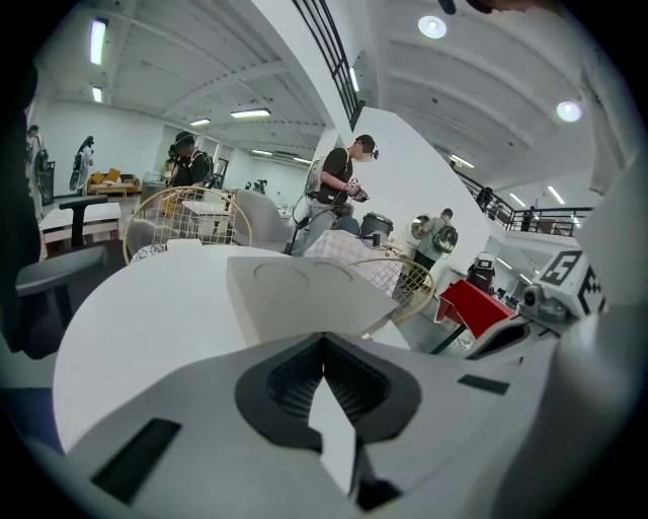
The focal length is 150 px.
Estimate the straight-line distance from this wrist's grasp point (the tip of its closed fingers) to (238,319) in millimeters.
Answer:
126

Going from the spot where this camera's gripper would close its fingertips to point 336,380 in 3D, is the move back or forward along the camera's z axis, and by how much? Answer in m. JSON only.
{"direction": "back", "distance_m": 0.025}

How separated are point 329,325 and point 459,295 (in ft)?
4.40

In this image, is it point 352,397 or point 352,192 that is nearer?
point 352,397

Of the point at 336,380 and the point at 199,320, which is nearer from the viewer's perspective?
the point at 336,380

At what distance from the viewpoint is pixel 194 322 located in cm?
13.9

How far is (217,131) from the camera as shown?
149.85 inches

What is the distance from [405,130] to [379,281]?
3.74 metres

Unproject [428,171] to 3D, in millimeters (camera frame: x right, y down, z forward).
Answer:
(2323, -1893, 2671)

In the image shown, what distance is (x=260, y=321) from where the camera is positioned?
0.13 m

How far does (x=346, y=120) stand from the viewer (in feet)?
8.36

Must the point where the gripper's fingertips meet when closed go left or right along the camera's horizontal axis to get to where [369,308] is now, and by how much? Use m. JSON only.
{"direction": "right", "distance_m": 0.061}

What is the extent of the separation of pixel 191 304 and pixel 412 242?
11.897 ft

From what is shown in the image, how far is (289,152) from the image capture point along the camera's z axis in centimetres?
474.7

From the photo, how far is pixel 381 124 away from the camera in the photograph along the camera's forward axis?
2.74m

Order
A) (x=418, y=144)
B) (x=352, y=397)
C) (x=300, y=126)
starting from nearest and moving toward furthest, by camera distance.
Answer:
(x=352, y=397) < (x=418, y=144) < (x=300, y=126)

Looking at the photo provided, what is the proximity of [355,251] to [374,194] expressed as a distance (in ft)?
8.50

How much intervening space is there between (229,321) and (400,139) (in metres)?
4.18

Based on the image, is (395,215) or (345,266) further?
(395,215)

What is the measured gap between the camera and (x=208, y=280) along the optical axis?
0.704ft

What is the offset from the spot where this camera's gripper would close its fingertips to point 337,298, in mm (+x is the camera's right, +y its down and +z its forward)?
(14, 3, 101)

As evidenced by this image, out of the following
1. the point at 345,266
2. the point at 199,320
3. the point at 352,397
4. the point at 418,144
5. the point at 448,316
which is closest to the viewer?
the point at 352,397

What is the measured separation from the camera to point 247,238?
0.92 metres

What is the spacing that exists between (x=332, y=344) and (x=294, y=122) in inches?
174.24

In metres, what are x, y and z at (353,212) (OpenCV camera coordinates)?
(0.710, -1.034, 3.291)

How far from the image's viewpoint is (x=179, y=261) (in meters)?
0.22

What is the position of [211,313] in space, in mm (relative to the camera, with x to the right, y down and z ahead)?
(-139, 69, 162)
